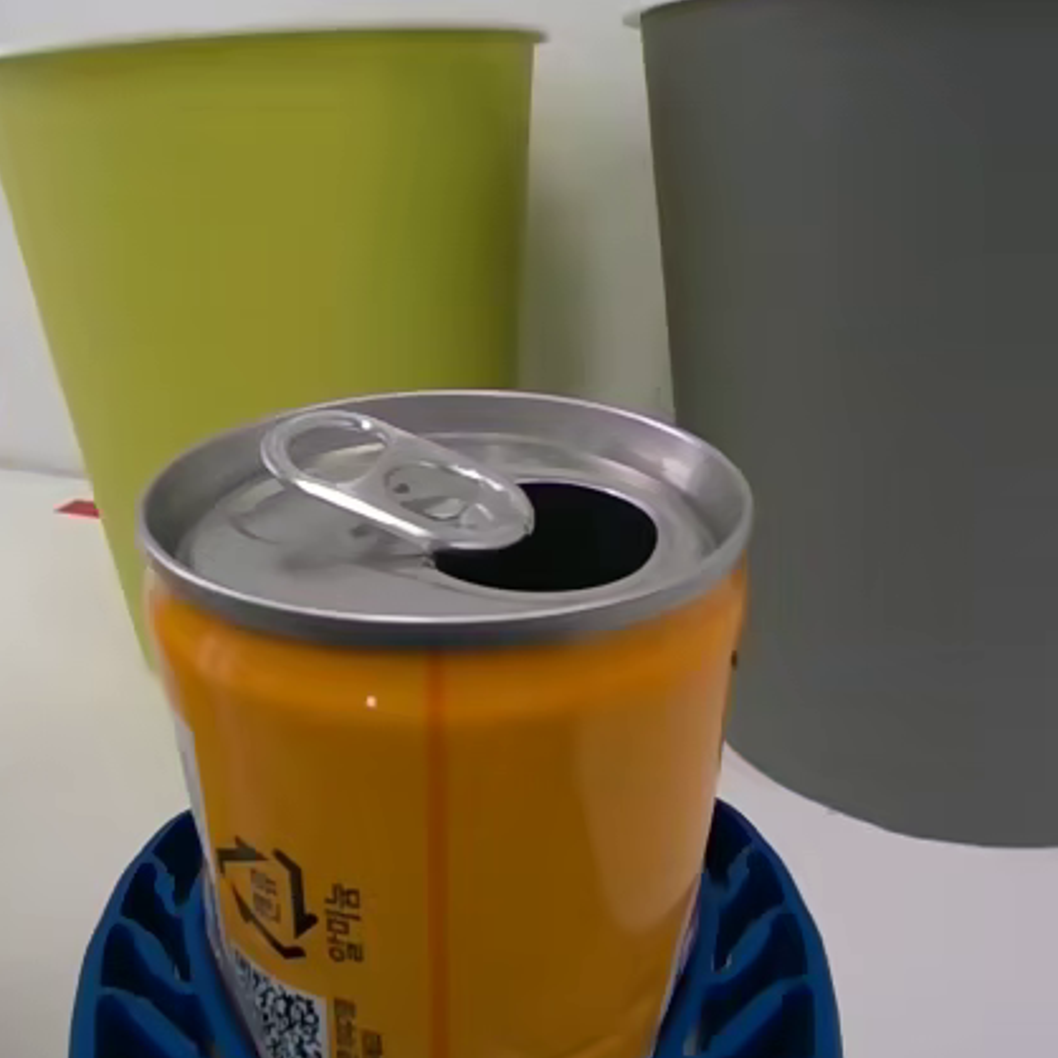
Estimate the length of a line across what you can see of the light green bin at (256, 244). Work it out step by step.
Actual span ≈ 17.3 cm
Edges: (54, 358), (524, 208)
Span in the image = √((524 − 54)² + (358 − 208)²) = 493 px
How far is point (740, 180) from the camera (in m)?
0.252
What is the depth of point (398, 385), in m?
0.327
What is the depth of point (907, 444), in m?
0.246
